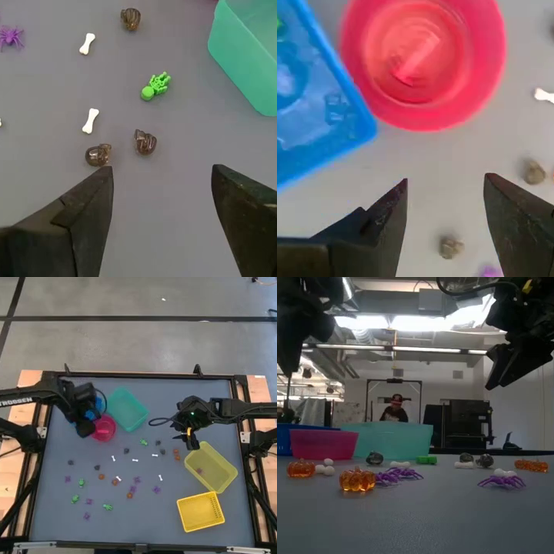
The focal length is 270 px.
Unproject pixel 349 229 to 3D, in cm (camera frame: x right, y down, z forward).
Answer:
(-1.5, 2.1, 6.0)

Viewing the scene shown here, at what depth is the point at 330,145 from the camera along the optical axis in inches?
8.04

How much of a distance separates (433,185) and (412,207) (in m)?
0.03

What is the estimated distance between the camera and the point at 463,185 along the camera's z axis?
264mm

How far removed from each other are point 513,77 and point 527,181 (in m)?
0.11

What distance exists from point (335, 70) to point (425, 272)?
223mm

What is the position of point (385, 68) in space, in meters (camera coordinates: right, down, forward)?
(-0.025, -0.059, 0.225)

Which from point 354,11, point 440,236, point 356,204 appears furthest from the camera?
point 440,236

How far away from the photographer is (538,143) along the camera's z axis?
0.27m

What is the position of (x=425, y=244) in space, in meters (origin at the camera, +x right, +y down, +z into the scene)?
(0.010, 0.110, 0.273)

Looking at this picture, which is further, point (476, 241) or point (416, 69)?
point (476, 241)

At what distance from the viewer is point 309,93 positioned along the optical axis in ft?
0.72

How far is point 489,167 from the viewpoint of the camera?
264mm

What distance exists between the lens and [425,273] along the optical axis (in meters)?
0.28

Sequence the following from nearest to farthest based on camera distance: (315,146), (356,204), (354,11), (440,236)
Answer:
(354,11) → (315,146) → (356,204) → (440,236)

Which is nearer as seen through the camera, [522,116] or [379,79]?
[379,79]

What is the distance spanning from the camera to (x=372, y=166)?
9.64 inches

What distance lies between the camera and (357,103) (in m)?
0.18

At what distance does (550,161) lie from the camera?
10.81 inches

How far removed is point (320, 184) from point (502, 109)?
0.18 m

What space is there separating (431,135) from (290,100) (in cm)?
12.6

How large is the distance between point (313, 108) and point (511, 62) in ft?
0.59

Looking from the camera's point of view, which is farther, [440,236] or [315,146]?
[440,236]
